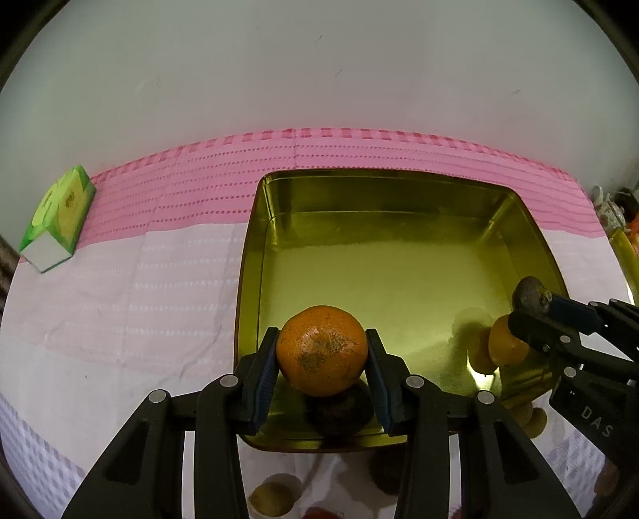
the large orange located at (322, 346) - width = 39 mm.
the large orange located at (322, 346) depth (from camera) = 95 mm.
